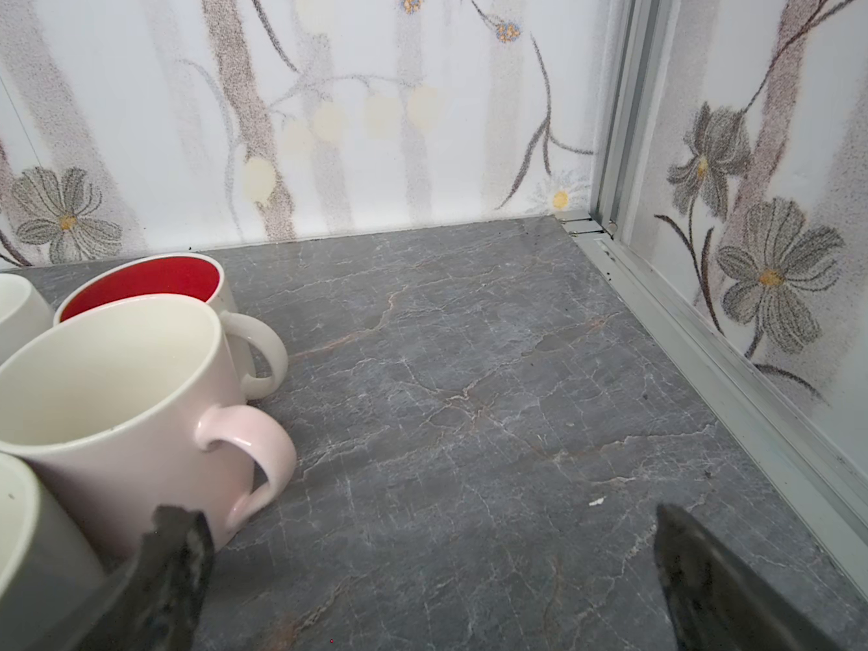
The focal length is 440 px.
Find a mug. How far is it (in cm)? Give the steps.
Position in the image: (116, 399)
Opposite edges: (61, 324), (244, 522)
Size in pixels = √((244 - 61)² + (522 - 324)²) = 270 px
Actual size ≈ 11.1 cm
Distance = focal length · actual size / size in pixels = 440 · 11.1 / 270 = 18.1 cm
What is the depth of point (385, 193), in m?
0.502
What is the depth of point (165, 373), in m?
0.205
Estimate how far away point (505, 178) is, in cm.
51.3
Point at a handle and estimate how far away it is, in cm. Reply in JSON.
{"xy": [242, 426], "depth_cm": 15.7}
